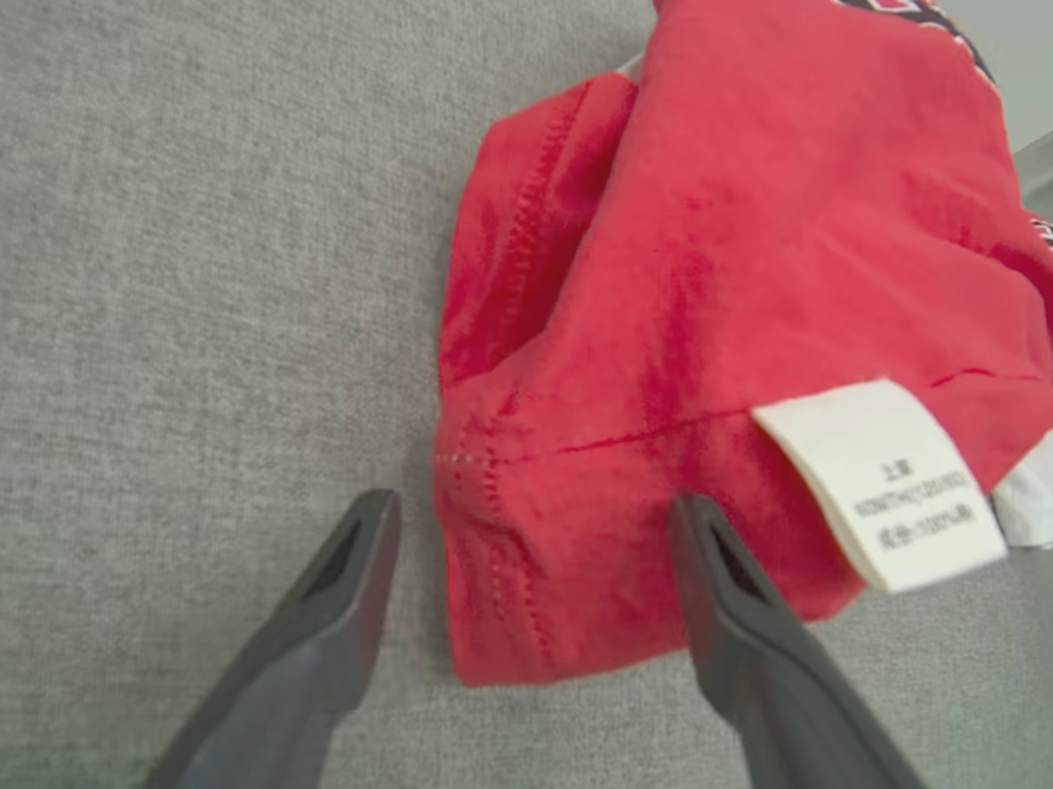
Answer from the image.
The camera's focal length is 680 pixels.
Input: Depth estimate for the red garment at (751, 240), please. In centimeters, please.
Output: The depth is 11.7 cm.
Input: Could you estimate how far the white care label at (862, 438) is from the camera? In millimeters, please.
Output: Close to 97 mm.
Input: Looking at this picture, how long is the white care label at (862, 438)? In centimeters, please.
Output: 3.3 cm.
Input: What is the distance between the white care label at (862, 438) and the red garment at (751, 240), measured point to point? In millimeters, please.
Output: It's about 42 mm.
